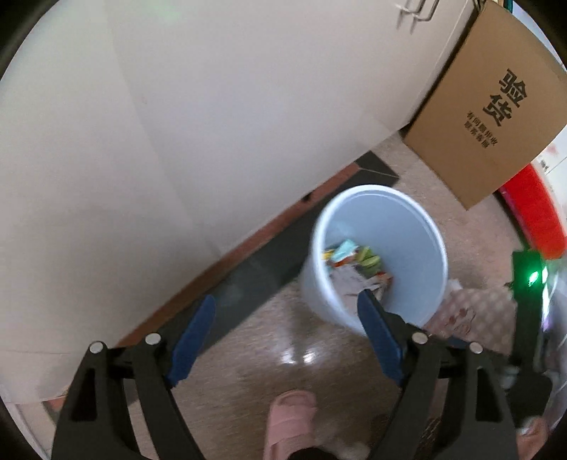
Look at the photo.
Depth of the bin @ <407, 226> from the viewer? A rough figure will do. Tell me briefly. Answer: About 376 millimetres from the camera.
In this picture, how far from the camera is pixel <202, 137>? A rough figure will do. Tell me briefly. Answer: Looks like 177 millimetres.
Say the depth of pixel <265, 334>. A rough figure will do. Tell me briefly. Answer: About 459 millimetres from the camera.
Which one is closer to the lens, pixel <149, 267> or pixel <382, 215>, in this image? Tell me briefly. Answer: Looks like pixel <149, 267>.
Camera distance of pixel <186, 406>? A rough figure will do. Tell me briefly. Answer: 365 millimetres or so.
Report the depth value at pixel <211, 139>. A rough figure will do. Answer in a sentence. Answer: Pixel <211, 139> sits about 188 millimetres away.
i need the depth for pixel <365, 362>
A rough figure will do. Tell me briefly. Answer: Looks like 454 millimetres.
